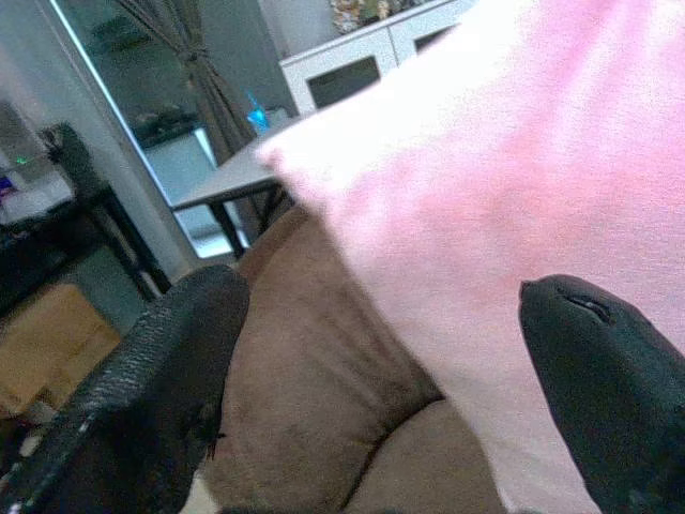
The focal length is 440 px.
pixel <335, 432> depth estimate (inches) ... 24
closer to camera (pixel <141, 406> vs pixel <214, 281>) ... pixel <141, 406>
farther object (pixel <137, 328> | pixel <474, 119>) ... pixel <474, 119>
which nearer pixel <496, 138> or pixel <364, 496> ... pixel <496, 138>
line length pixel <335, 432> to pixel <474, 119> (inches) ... 20
